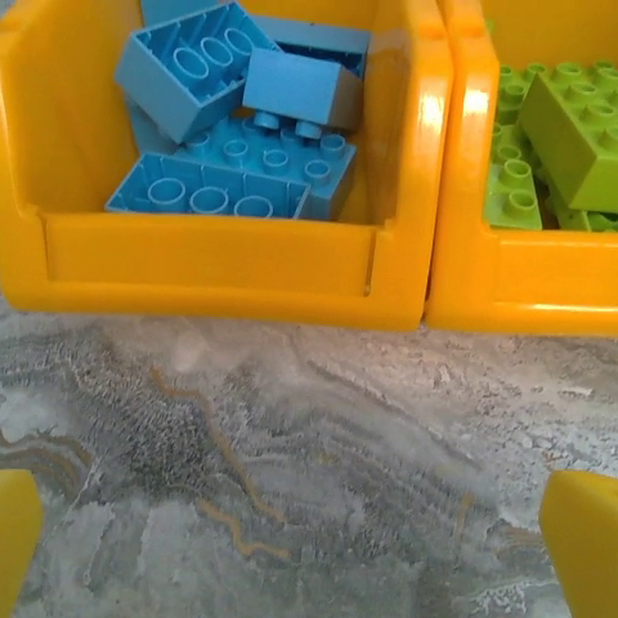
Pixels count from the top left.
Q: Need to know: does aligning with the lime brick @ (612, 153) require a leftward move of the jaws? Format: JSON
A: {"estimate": false}
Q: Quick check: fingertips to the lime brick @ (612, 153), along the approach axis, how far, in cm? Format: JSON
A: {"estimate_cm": 9.2}
